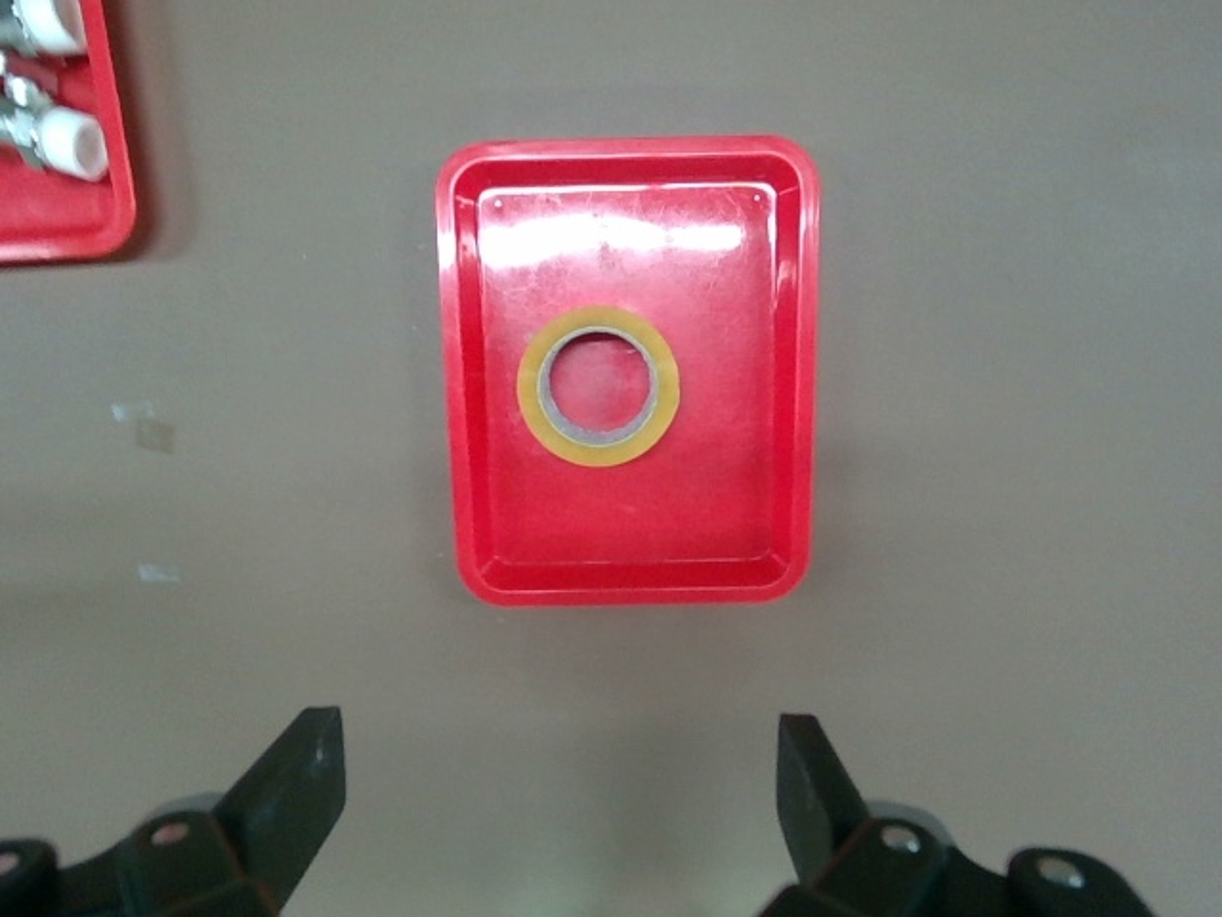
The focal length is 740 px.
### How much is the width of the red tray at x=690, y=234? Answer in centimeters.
26.1 centimeters

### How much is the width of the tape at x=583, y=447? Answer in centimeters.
11.5 centimeters

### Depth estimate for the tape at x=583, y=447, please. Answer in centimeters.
51.9 centimeters.

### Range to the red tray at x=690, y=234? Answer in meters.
Depth: 0.535 meters.

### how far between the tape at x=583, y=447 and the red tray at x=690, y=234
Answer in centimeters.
~17.4 centimeters

